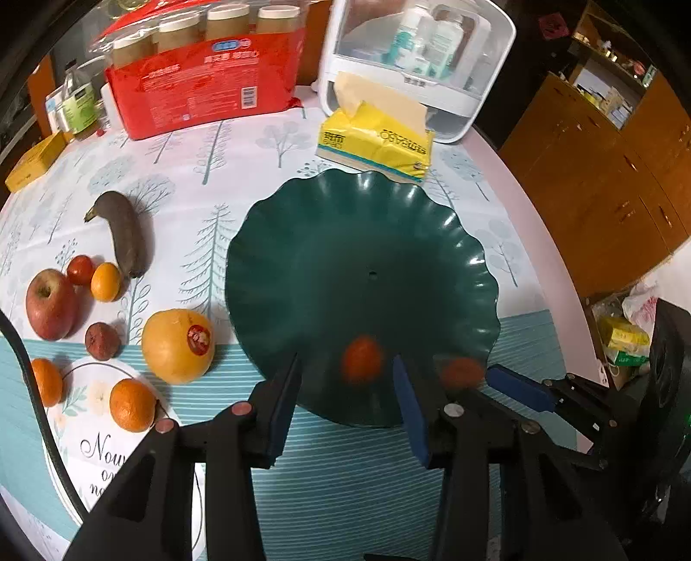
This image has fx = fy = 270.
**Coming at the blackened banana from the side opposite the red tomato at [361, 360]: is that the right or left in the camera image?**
left

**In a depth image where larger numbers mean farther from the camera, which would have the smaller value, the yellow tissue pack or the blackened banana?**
the blackened banana

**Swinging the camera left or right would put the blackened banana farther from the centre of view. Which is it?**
right

